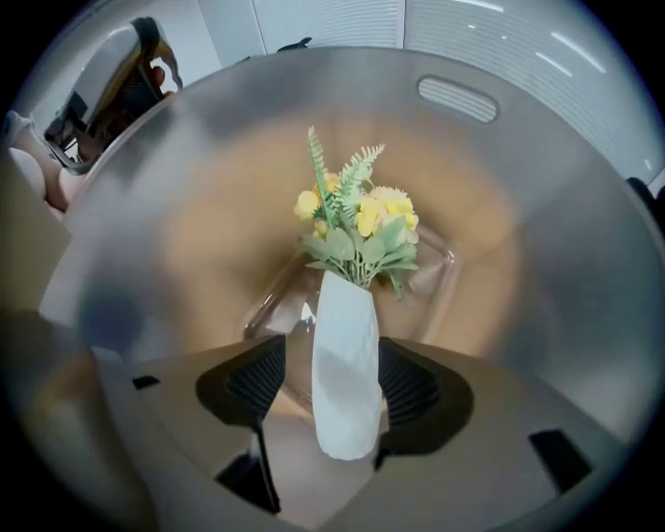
> what is distance of the surface at x=441, y=267 to the camera
Answer in centimeters.
31.4
> How far away does the surface at x=430, y=235 sit from the point where this was shot? Answer in centimeters.
33.1
> Can you estimate how far the surface at x=430, y=235 is from the surface at x=441, y=267? Answer in centimeters.
7.8
